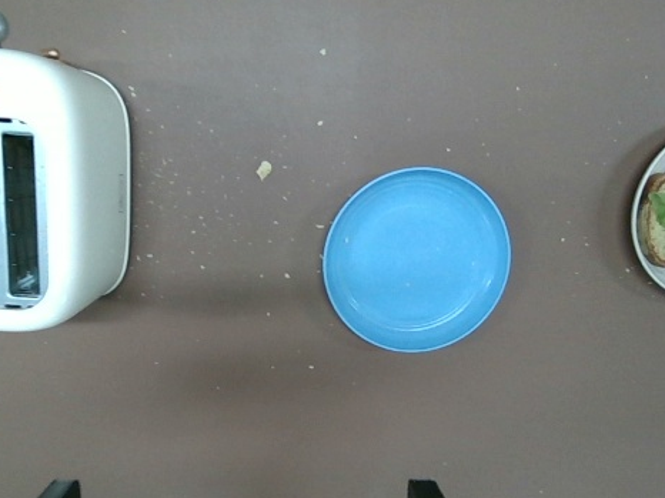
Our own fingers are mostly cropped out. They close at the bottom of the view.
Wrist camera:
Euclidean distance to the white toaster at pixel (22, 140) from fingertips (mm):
386
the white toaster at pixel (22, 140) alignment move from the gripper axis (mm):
left: 199, up: 152
